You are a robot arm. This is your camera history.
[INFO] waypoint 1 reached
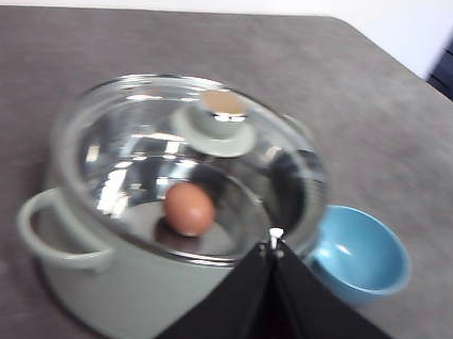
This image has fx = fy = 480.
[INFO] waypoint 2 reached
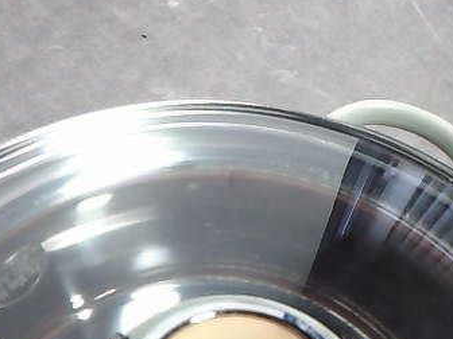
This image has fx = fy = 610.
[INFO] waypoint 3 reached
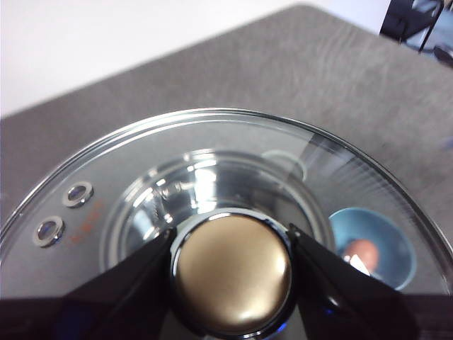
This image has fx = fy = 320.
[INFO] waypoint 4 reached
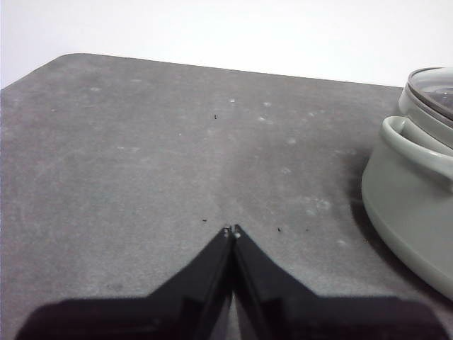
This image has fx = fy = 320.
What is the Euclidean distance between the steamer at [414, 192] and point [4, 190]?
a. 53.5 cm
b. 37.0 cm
b. 37.0 cm
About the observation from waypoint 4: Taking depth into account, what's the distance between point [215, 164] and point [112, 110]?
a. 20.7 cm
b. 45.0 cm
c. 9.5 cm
a. 20.7 cm
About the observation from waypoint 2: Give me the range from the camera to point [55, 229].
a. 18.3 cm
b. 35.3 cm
a. 18.3 cm
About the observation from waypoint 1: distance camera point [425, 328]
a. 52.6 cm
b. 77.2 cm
a. 52.6 cm
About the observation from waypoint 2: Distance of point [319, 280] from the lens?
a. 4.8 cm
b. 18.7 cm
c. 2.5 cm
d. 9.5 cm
b. 18.7 cm
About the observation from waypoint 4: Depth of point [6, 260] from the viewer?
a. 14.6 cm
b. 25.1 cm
b. 25.1 cm
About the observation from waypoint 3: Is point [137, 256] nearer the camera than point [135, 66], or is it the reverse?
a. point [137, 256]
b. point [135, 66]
a. point [137, 256]
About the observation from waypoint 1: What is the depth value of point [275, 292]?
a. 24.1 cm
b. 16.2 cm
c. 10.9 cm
c. 10.9 cm
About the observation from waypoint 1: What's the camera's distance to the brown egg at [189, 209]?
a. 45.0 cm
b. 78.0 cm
a. 45.0 cm
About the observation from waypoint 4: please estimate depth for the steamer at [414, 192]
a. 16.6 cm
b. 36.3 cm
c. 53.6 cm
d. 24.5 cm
d. 24.5 cm
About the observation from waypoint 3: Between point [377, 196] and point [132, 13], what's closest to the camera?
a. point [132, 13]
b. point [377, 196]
b. point [377, 196]
